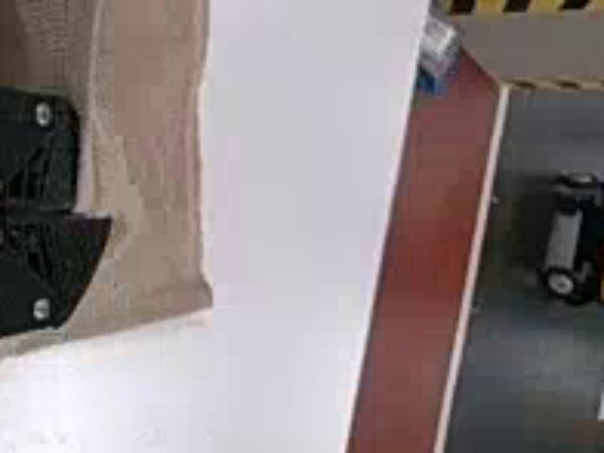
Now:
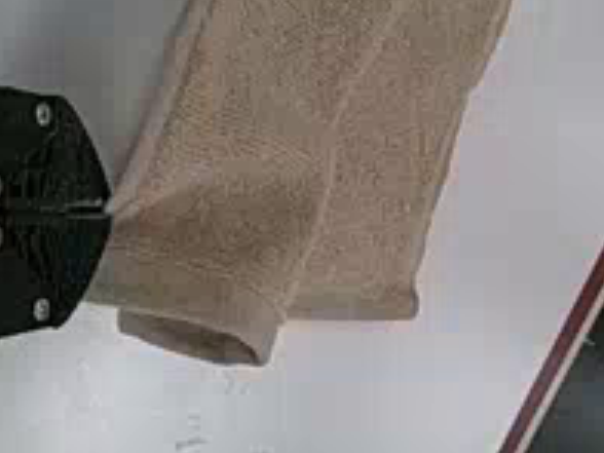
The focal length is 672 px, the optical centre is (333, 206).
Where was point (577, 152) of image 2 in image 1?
[321, 177]
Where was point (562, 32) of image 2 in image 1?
[261, 78]
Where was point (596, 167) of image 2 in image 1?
[347, 184]
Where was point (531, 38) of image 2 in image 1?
[228, 93]
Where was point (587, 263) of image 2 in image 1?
[372, 270]
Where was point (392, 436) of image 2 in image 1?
out of view
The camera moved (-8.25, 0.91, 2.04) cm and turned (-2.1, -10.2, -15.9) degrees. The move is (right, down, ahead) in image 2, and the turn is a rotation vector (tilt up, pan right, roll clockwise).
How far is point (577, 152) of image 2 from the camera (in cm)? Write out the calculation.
In image 1: (321, 177)
Lens distortion: small
With the camera's turn undone = (321, 177) rotated by (2.1, 10.2, 15.9) degrees = (452, 166)
Parallax in x = 452 − 577 = -125 px
Pixels from centre = 452 − 333 = 119 px
Depth = (focal length × move right − pixels from centre × move ahead) ÷ parallax = (672 × (-8.25) − 119 × 2.04) ÷ (-125) = (-5544 − 242.76) ÷ (-125) = -5786.76 ÷ (-125) = 46.3 cm
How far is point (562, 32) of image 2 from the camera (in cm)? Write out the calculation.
In image 1: (261, 78)
Lens distortion: small
With the camera's turn undone = (261, 78) rotated by (2.1, 10.2, 15.9) degrees = (421, 54)
Parallax in x = 421 − 562 = -141 px
Pixels from centre = 421 − 333 = 88 px
Depth = (focal length × move right − pixels from centre × move ahead) ÷ parallax = (672 × (-8.25) − 88 × 2.04) ÷ (-141) = (-5544 − 179.52) ÷ (-141) = -5723.52 ÷ (-141) = 40.6 cm
